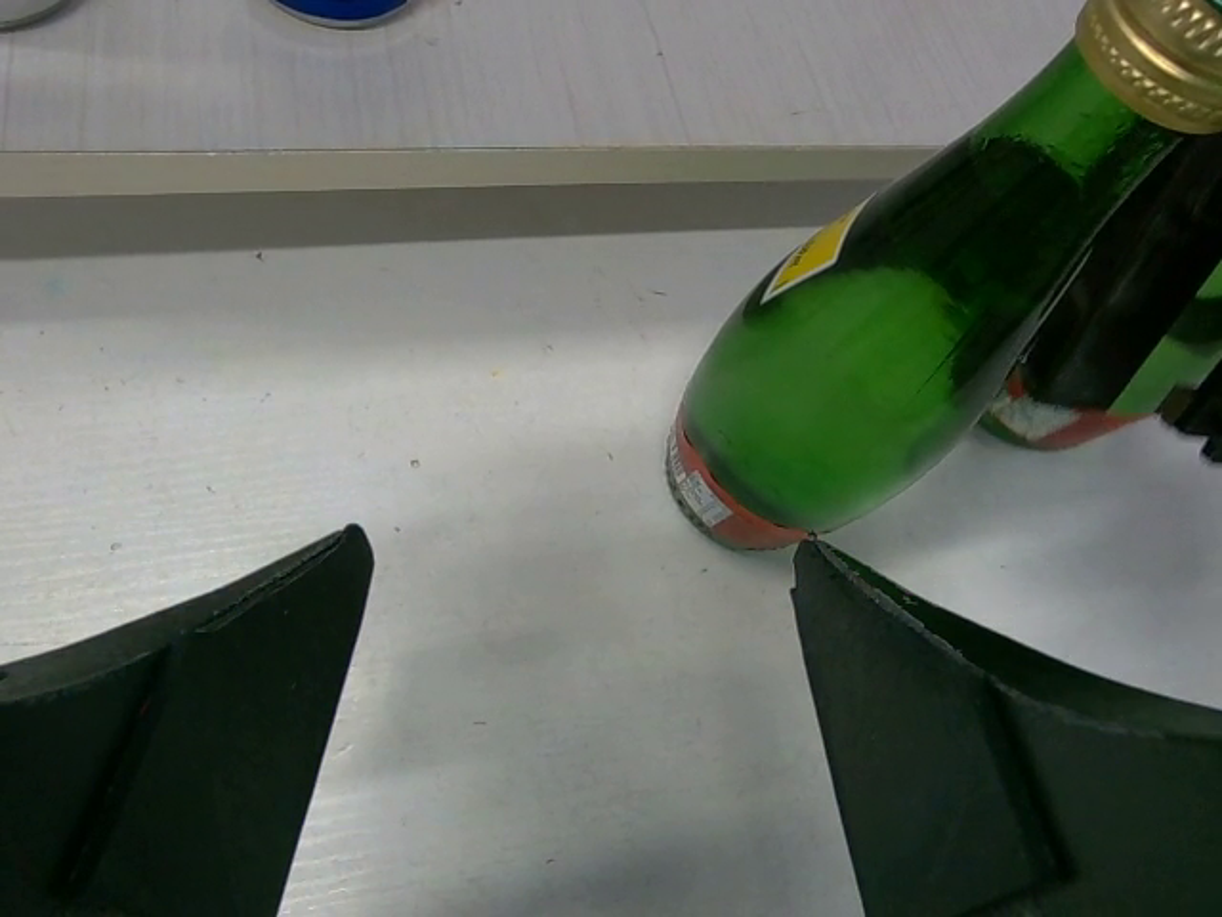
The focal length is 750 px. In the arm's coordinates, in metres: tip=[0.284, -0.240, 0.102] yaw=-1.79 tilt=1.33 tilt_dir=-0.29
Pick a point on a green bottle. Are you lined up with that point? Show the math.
Green bottle: at (871, 348)
Where the gripper would land if it went straight down: (516, 642)
Gap right in the picture ≈ 0.058 m
Gap up in the picture ≈ 0.044 m
Picture right, in the arm's axes = (cos(yaw), sin(yaw)) = (cos(-1.79), sin(-1.79)) = (-0.217, -0.976)
Picture up, in the arm's axes = (-sin(yaw), cos(yaw)) = (0.976, -0.217)
Move = gap right × picture right + gap up × picture up = 0.058 × (-0.217, -0.976) + 0.044 × (0.976, -0.217) = (0.030, -0.066) m
Goal = tip + move = (0.284, -0.240) + (0.030, -0.066) = (0.314, -0.306) m
Length of the move = √(0.030² + (-0.066)²) = 0.072 m
Lined up (within 0.02 m)? 0.072 ≥ 0.02, so no
